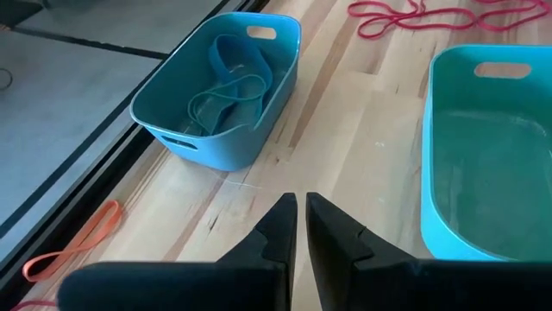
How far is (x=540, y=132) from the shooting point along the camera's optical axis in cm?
21.0

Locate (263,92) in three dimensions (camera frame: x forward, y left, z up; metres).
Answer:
(0.272, 0.014, 0.064)

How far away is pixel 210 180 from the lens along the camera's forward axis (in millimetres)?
238

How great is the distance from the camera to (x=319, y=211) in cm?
8.7

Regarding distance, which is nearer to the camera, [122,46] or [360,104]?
[360,104]

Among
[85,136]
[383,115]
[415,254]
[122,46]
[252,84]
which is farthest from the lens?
[122,46]

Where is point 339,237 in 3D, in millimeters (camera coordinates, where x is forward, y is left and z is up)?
(69, -15, -20)

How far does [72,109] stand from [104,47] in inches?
26.72

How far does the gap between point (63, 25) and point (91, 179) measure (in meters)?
3.17

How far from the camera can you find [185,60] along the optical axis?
0.854 ft

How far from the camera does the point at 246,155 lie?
22.2cm

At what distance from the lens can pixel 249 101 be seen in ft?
0.89

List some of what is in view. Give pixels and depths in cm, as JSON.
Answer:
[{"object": "teal-green basket", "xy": [487, 155], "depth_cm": 20.7}, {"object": "grey-blue basket", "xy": [220, 86], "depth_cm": 28.6}]

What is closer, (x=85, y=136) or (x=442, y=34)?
(x=442, y=34)

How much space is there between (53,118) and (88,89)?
0.29 meters

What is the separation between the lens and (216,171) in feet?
0.80

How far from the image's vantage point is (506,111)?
0.22m

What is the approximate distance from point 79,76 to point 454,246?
2469 millimetres
